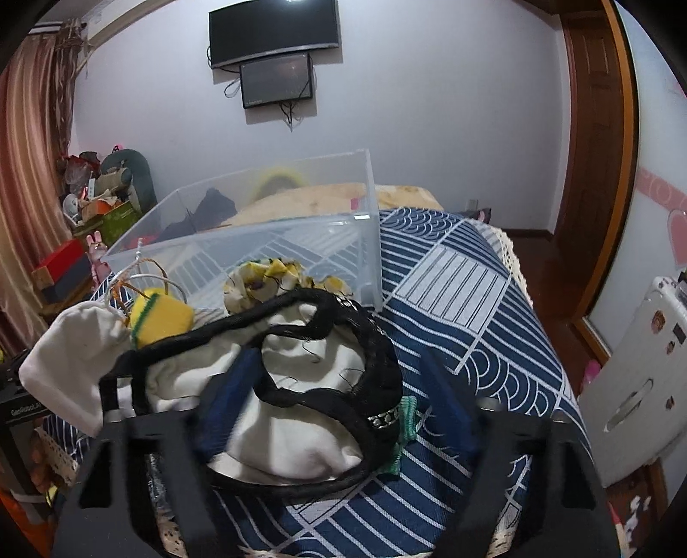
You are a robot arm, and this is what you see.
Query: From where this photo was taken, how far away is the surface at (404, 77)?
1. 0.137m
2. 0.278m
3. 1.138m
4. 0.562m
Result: 3
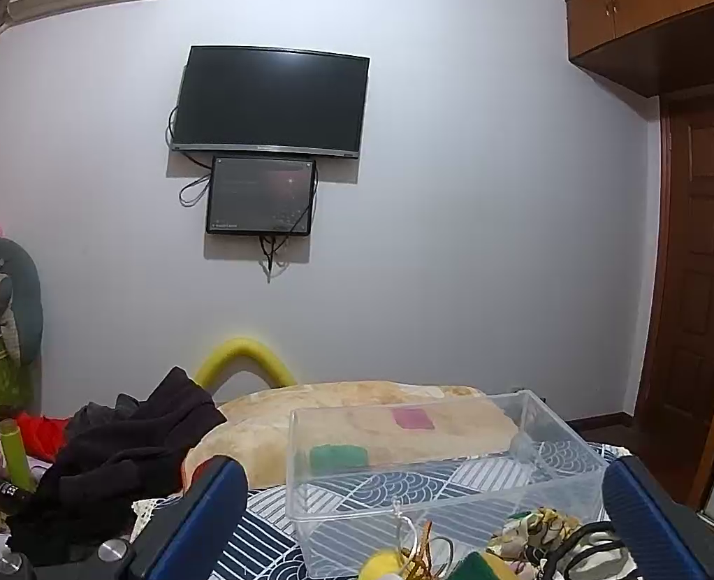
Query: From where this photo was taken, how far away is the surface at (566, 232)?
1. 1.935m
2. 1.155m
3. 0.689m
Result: 1
